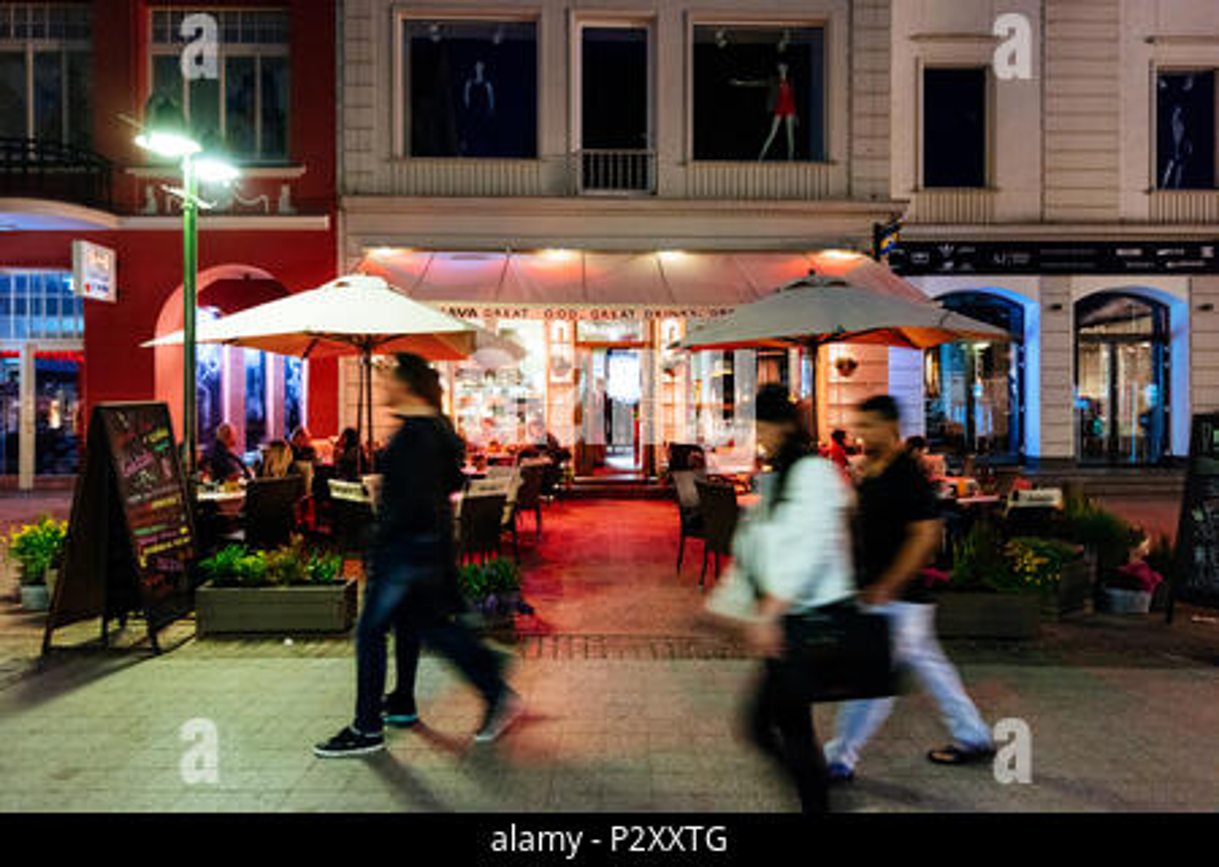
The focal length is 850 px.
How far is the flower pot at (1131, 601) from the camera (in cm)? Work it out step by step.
Endpoints: (1105, 600), (1151, 604)
Real span ≈ 37.4 cm
Apparent span = √((1151 - 1105)² + (604 - 600)²) = 46 px
Depth = focal length × real span / apparent span = 850 × 37.4 / 46 = 691.1 cm
